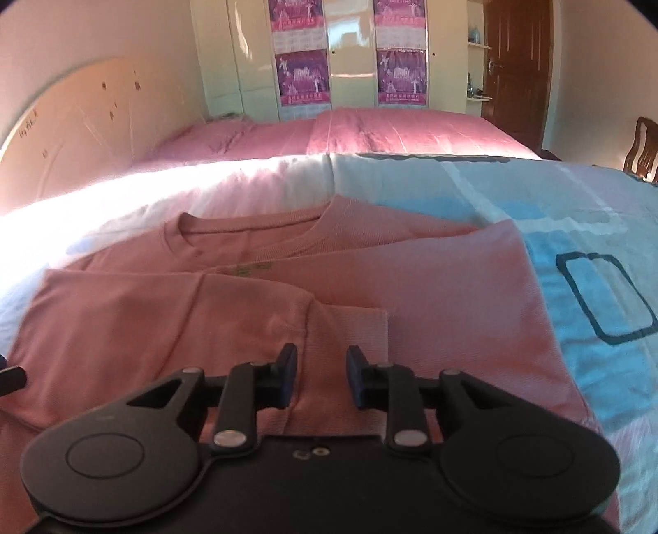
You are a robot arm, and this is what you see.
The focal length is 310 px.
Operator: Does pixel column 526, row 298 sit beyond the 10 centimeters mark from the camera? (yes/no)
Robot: yes
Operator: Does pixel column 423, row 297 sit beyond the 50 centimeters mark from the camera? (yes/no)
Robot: no
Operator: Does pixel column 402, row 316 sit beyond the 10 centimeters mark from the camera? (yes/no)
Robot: yes
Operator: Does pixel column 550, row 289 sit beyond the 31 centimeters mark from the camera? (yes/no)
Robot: no
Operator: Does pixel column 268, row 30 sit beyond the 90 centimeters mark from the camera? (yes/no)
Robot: yes
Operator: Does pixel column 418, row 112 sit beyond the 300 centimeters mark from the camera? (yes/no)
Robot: no
